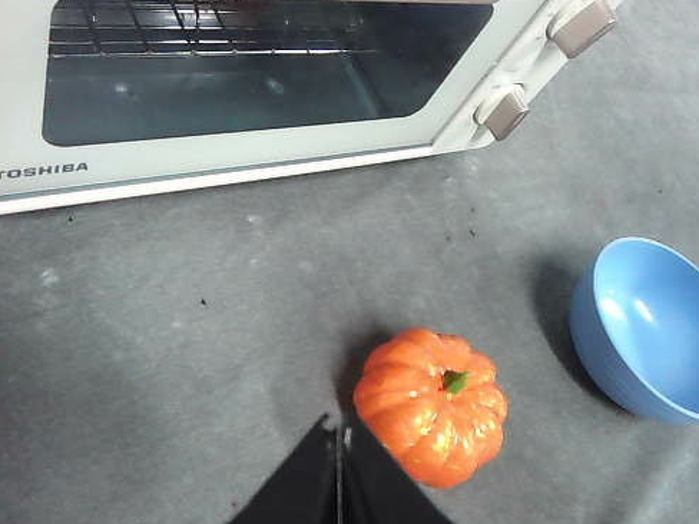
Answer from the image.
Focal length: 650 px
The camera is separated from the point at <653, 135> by 68.0 cm.
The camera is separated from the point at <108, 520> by 28.9 cm.
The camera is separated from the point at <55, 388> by 30.8 cm.
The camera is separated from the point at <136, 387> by 32.5 cm.
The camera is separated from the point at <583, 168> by 59.6 cm.
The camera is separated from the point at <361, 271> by 42.5 cm.
